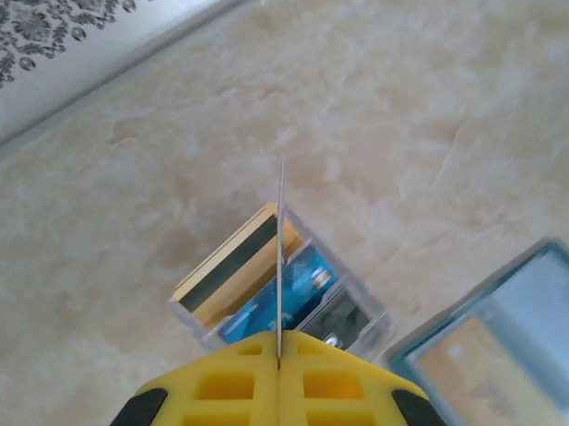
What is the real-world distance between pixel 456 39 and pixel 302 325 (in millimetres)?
316

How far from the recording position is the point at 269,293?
238 millimetres

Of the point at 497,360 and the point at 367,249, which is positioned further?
the point at 367,249

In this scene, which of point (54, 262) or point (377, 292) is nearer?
point (377, 292)

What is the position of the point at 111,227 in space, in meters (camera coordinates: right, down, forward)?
(-0.160, 0.013, 0.329)

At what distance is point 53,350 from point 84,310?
0.040m

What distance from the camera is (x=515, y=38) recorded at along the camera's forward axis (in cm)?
35.2

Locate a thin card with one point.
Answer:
[280,243]

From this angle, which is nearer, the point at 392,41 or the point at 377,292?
the point at 377,292

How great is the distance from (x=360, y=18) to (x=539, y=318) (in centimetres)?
32.2

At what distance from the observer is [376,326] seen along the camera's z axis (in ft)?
0.837

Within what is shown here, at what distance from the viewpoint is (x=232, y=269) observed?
24.1 centimetres

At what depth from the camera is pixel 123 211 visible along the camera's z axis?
1.095 ft

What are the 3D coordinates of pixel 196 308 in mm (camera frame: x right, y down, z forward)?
(-58, 63, 237)

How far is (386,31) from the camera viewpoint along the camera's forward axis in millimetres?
373

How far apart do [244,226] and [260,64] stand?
0.696 feet

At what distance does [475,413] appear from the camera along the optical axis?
0.778 ft

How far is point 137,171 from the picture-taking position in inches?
13.70
